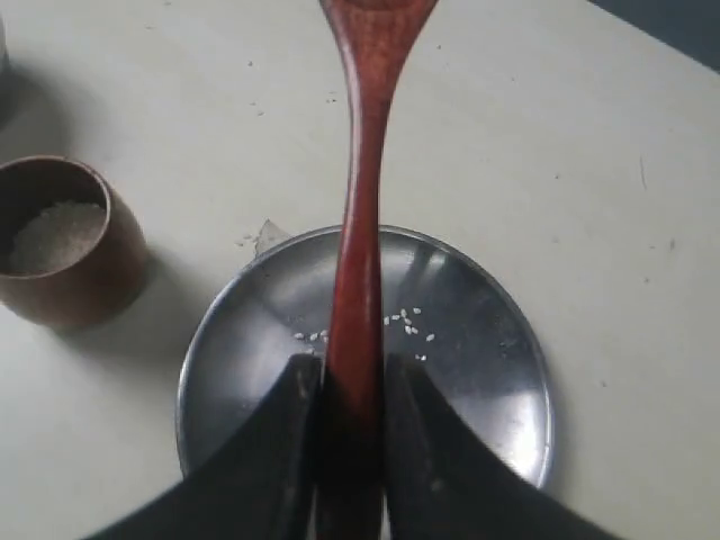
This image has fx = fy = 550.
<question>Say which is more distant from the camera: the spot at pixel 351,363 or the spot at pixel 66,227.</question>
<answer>the spot at pixel 66,227</answer>
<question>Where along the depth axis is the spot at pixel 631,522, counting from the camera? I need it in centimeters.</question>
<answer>30.4 centimetres</answer>
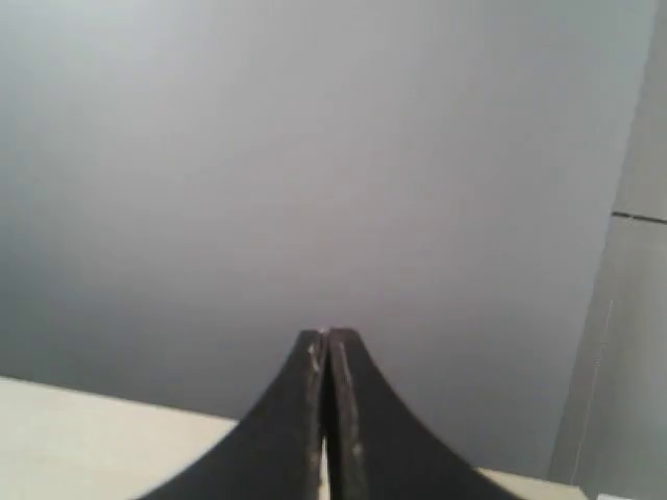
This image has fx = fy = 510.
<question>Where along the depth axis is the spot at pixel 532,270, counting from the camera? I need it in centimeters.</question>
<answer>97.0 centimetres</answer>
